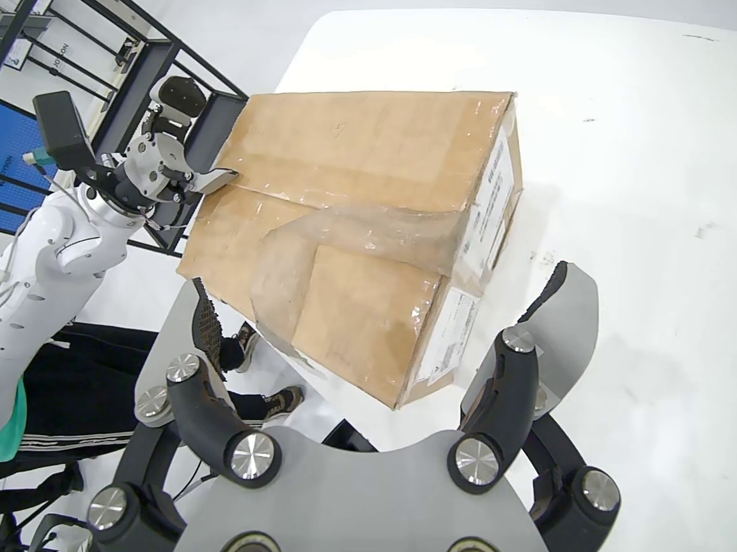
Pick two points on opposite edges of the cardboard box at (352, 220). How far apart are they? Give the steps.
Physical size ≈ 24.2 cm
Edge pixels: (302, 359), (399, 93)
Apparent size = sqrt((399 - 302)^2 + (359 - 93)^2) = 283 px
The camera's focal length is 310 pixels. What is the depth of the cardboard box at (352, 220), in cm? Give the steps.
Distance = focal length * physical size / apparent size = 310 * 24.2 / 283 = 26.5 cm
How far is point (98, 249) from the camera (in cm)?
36.9
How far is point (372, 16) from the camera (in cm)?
55.6
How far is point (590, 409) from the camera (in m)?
0.270
